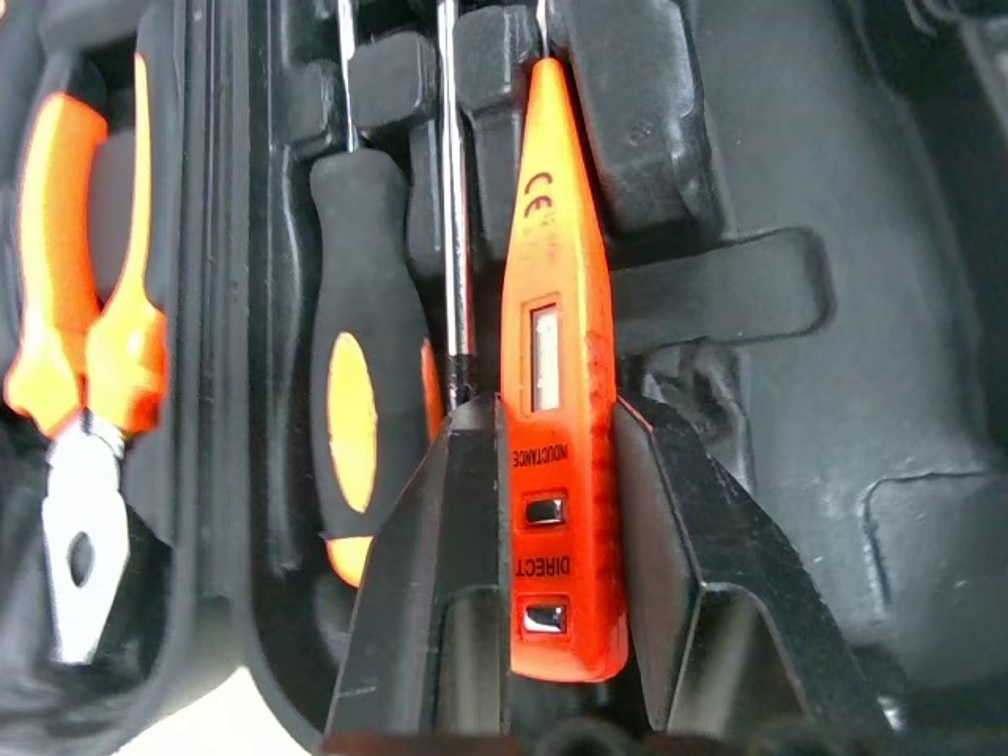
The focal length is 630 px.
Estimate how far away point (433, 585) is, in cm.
6.2
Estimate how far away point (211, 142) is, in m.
0.13
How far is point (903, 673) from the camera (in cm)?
9.4
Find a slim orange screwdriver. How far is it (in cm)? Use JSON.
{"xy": [550, 314], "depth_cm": 9.7}
